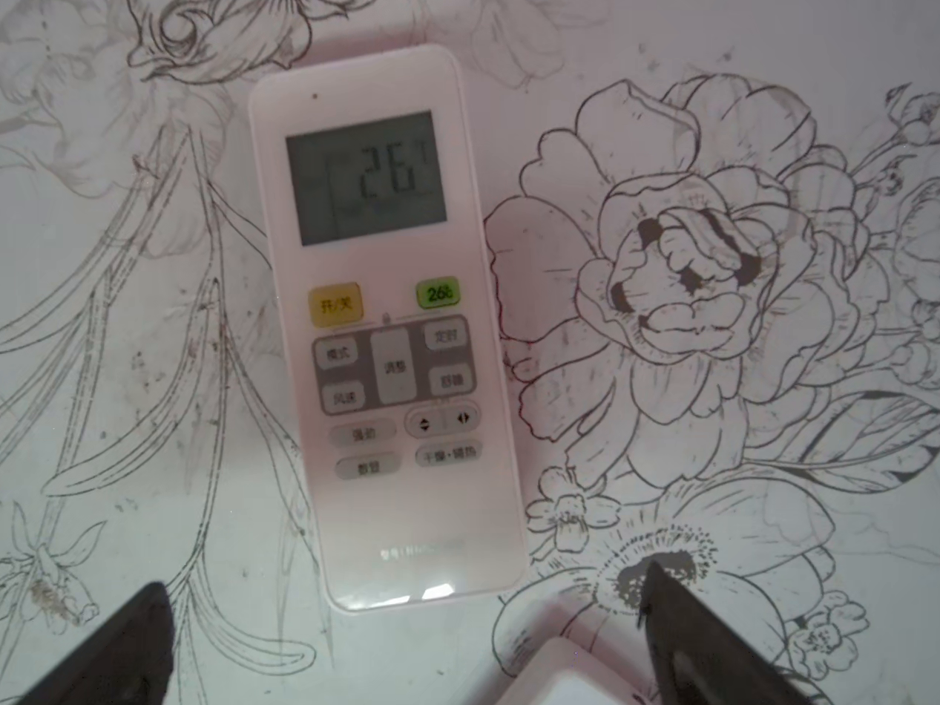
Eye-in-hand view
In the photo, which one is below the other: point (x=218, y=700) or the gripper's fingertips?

Point (x=218, y=700)

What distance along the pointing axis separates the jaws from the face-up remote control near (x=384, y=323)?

Roughly 2.2 inches

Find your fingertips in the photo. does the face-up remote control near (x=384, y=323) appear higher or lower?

Higher

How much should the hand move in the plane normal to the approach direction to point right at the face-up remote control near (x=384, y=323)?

Left by 0.2 inches, then up by 1.2 inches

